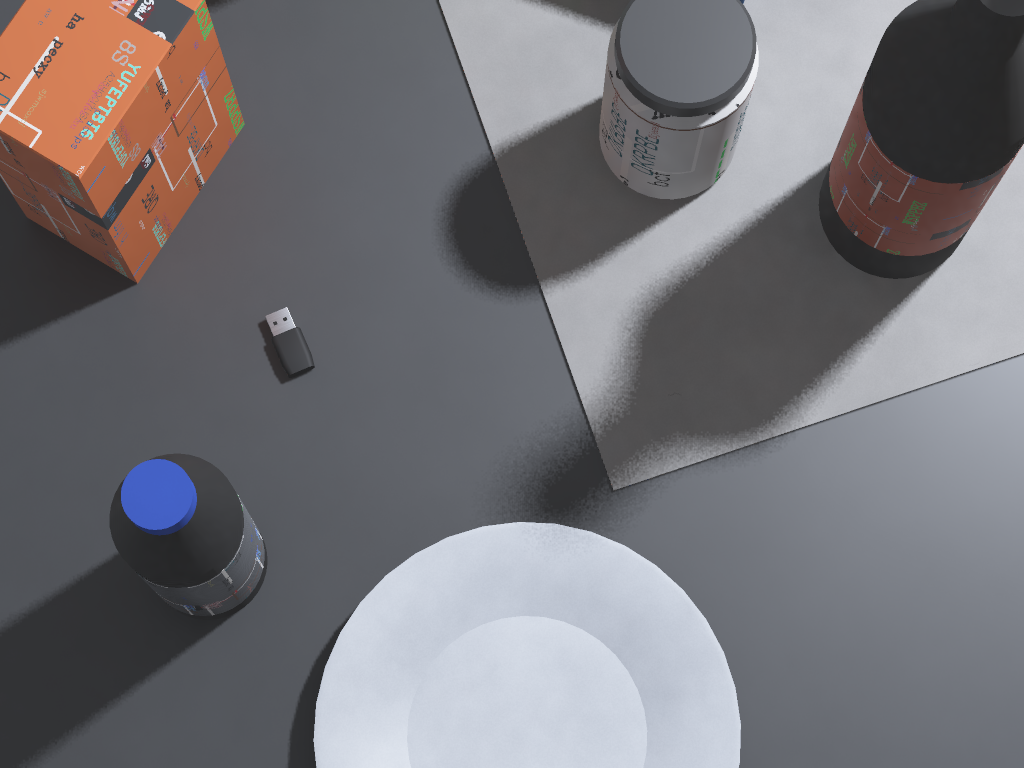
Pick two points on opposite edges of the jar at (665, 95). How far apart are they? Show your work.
Real span ≈ 6.9 cm
Endpoints: (603, 89), (747, 104)
Apparent span = √((747 - 603)² + (104 - 89)²) = 145 px
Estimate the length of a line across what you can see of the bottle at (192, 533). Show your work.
Real span ≈ 5.5 cm
Endpoints: (145, 581), (235, 491)
Apparent span = √((235 - 145)² + (581 - 491)²) = 127 px
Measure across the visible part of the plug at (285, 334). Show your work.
Real span ≈ 3.5 cm
Endpoints: (275, 311), (302, 373)
Apparent span = √((302 - 275)² + (373 - 311)²) = 68 px
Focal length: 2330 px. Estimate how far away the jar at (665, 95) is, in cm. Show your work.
Distance = focal length · real span / apparent span = 2330 · 6.9 / 145 = 110.9 cm
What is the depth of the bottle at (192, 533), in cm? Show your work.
Distance = focal length · real span / apparent span = 2330 · 5.5 / 127 = 100.9 cm
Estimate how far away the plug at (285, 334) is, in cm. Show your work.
Distance = focal length · real span / apparent span = 2330 · 3.5 / 68 = 119.9 cm
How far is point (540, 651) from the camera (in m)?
1.125
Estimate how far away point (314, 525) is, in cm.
114.3
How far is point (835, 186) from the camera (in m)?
1.125
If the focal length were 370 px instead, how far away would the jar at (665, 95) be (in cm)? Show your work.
Distance = focal length · real span / apparent span = 370 · 6.9 / 145 = 17.6 cm
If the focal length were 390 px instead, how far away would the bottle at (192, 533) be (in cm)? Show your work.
Distance = focal length · real span / apparent span = 390 · 5.5 / 127 = 16.9 cm
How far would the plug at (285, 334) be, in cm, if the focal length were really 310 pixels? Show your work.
Distance = focal length · real span / apparent span = 310 · 3.5 / 68 = 16.0 cm
